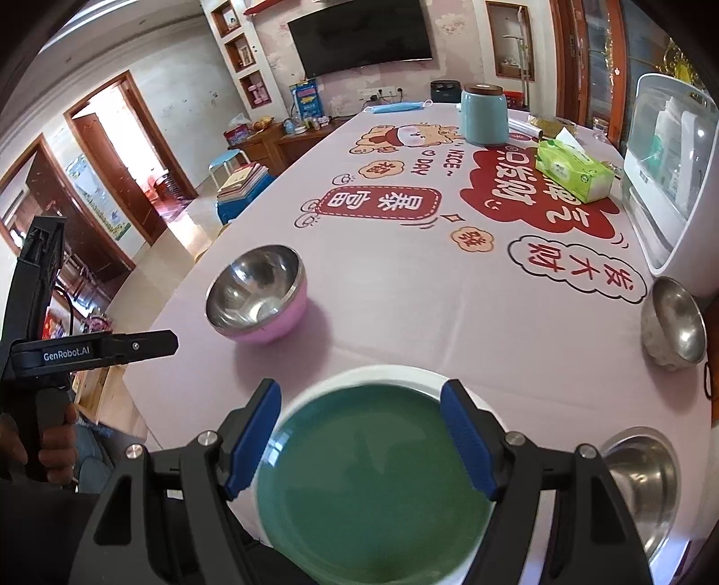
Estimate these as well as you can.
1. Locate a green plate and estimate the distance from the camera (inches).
[372, 482], 6.8 inches
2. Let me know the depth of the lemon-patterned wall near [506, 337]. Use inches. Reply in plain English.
This photo doesn't show any lemon-patterned wall.
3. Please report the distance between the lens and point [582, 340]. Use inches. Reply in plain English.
Looks like 8.6 inches.
